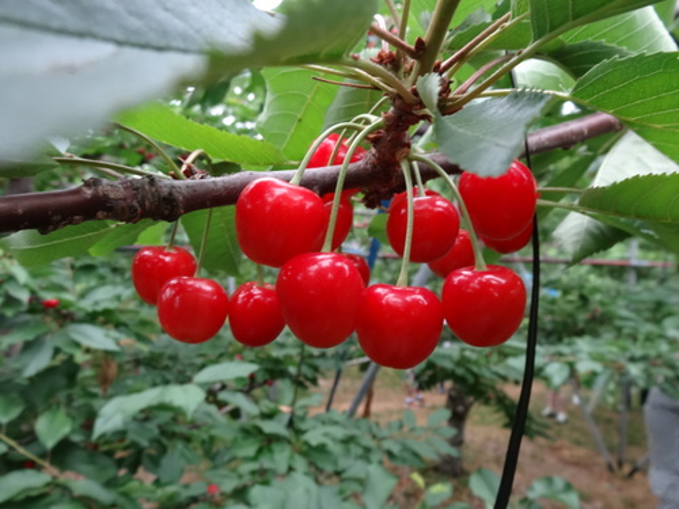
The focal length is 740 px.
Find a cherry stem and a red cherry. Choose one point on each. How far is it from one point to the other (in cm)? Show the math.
Cherry stem: at (342, 178), depth ~ 19.1 cm
Red cherry: at (321, 297), depth ~ 17.1 cm
Gap in the image plane ~ 3.0 cm
Depth gap = 19.1 - 17.1 = 2.0 cm
Total distance = sqrt(gap in the image plane**2 + depth gap**2) = sqrt(3.0**2 + 2.0**2) = 3.6 cm
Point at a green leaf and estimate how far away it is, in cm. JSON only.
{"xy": [200, 136], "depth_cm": 21.8}
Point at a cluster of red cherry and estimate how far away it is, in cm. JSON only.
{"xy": [344, 277], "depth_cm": 17.6}
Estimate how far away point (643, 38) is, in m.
0.262
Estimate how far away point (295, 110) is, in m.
0.289
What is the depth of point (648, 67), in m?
0.175
